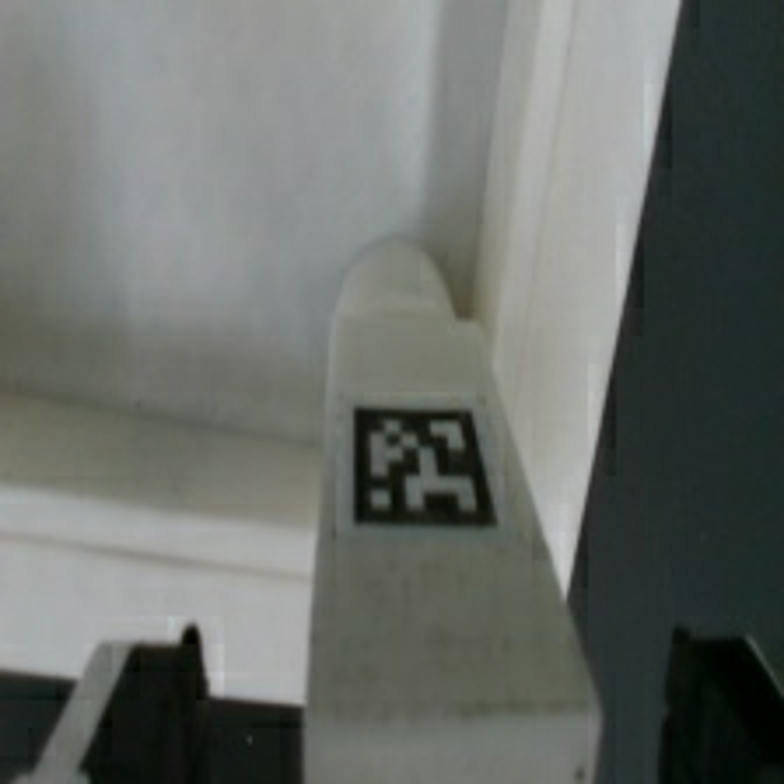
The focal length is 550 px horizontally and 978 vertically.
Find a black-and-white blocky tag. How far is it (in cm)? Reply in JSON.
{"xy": [411, 467], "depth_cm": 8.5}
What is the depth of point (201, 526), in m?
0.126
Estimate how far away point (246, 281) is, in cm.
14.1
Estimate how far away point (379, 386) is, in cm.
9.8
